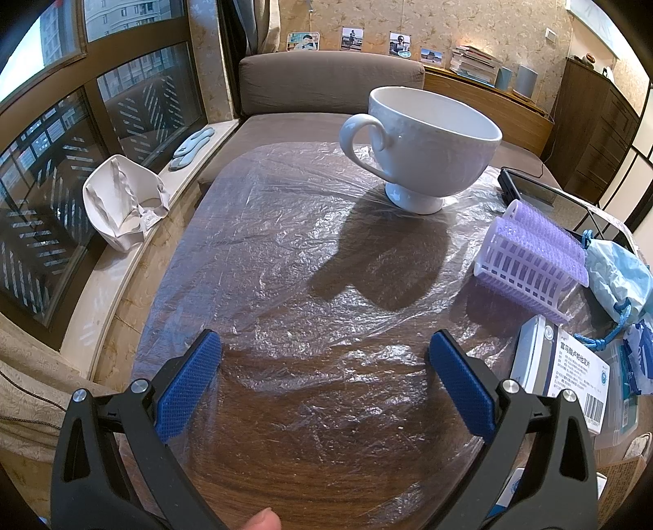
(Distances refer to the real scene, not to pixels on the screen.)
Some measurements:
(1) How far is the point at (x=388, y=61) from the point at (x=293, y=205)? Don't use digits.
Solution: one hundred twenty-three centimetres
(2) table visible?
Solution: yes
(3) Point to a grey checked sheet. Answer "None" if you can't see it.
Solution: None
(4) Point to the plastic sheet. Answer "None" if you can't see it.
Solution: (x=285, y=252)
